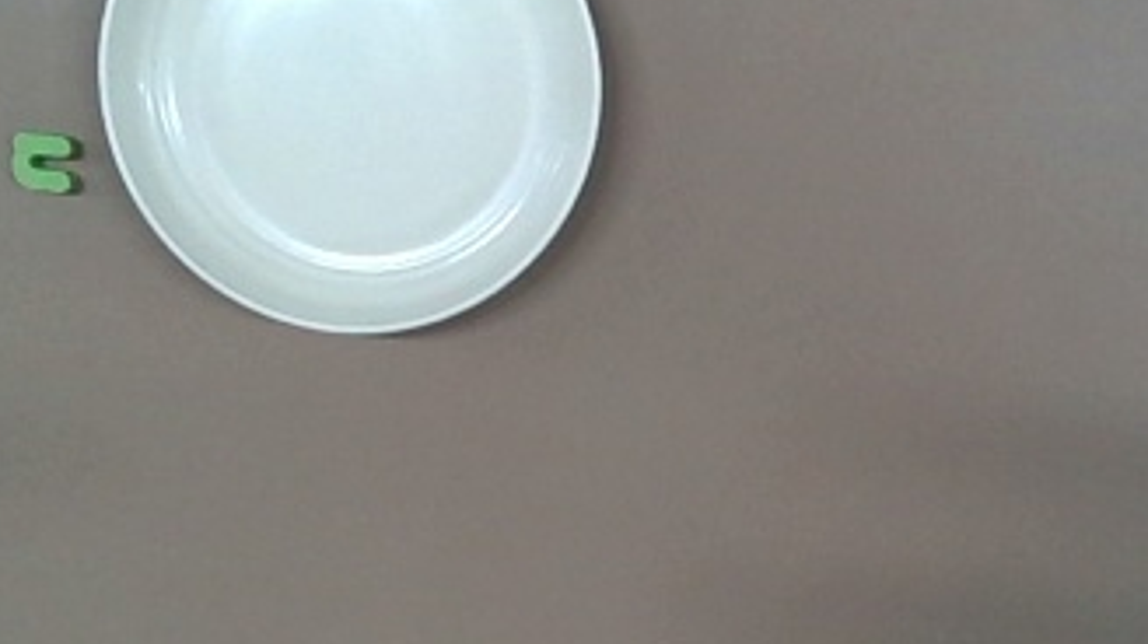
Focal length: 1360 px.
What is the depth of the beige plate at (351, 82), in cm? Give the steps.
Actual size ≈ 20.1 cm
Edge pixels: (96, 78), (603, 78)
Apparent size = 603 − 96 = 507 px
Depth = focal length × actual size / apparent size = 1360 × 20.1 / 507 = 53.9 cm
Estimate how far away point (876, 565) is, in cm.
60.1
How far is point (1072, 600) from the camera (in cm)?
60.5
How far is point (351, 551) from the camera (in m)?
0.601
